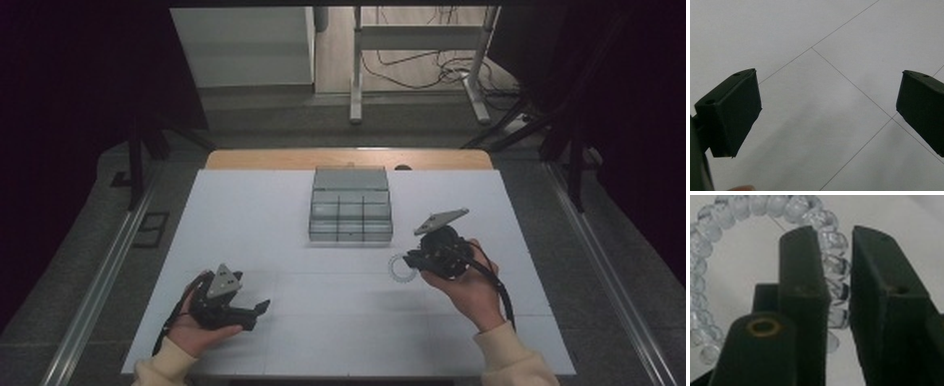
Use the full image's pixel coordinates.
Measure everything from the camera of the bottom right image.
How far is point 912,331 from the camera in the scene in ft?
0.253

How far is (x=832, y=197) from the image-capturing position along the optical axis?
0.218 metres

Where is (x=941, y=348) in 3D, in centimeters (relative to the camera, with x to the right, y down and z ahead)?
(2.0, 0.9, 6.8)

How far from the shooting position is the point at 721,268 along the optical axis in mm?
207

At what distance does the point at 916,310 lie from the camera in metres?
0.076

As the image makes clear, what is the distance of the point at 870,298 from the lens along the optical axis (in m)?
0.084

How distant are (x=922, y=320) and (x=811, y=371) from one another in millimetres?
22

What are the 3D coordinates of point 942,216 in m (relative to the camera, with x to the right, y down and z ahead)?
(0.066, -0.039, 0.218)

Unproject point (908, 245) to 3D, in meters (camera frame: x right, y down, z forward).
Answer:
(0.047, -0.023, 0.213)

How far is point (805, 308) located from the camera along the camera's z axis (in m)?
0.076

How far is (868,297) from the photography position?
0.281ft

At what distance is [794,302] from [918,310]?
22mm

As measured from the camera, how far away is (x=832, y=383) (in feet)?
0.648

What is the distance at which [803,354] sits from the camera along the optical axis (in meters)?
0.077
